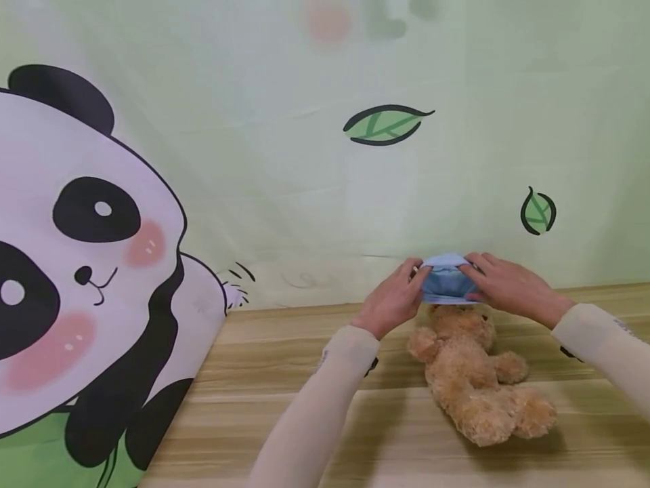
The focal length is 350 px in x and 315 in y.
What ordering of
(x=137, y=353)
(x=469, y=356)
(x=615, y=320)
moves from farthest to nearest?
(x=137, y=353), (x=469, y=356), (x=615, y=320)

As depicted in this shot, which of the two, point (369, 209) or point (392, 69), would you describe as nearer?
point (392, 69)

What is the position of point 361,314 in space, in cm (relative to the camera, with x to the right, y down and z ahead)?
(5.8, 12.2, 53.9)

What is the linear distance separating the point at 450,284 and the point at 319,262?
271mm

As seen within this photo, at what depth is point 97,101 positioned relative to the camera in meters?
0.559

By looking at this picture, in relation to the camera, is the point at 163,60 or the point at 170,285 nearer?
the point at 163,60

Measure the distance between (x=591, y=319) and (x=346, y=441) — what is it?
0.418 metres

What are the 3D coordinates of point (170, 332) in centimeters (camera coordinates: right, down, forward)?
(-27.6, 17.9, 68.0)

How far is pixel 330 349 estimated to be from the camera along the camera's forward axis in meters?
0.489

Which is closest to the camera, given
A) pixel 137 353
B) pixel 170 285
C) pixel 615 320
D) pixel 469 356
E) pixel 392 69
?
pixel 615 320

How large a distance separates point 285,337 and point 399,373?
28.1cm

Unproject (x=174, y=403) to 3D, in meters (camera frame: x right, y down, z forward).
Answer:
(-0.273, 0.325, 0.686)

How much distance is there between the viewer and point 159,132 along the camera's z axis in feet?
1.911

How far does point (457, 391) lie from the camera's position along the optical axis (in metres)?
0.488

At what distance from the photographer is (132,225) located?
61.1cm

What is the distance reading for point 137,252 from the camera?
0.629 meters

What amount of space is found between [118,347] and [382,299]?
0.399 meters

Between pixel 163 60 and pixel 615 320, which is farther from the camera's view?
pixel 163 60

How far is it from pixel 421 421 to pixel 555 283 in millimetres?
437

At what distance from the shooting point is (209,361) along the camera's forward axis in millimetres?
779

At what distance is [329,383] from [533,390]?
0.927ft

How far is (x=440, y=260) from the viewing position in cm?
56.4

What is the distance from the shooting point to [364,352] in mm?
467
